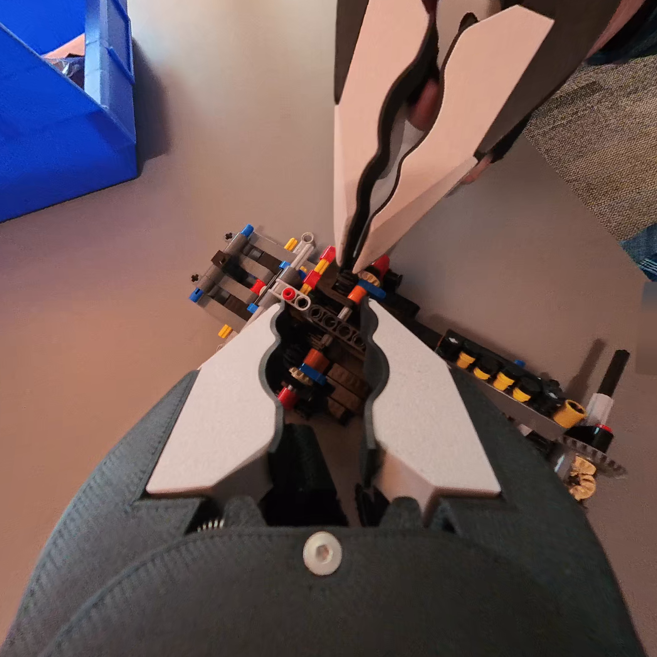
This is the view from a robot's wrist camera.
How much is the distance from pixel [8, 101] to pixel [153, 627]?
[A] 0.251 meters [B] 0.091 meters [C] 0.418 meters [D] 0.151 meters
[A]
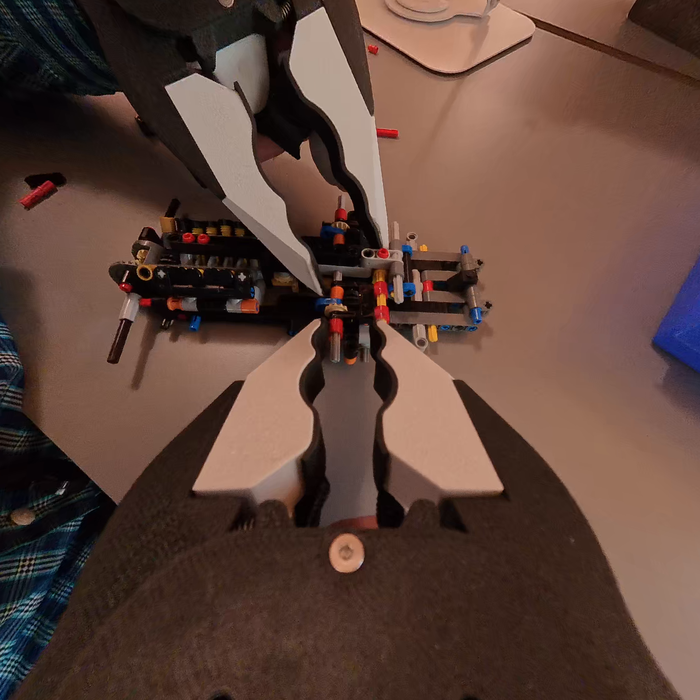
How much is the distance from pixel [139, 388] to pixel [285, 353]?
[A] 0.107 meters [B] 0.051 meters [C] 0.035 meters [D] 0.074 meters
[A]
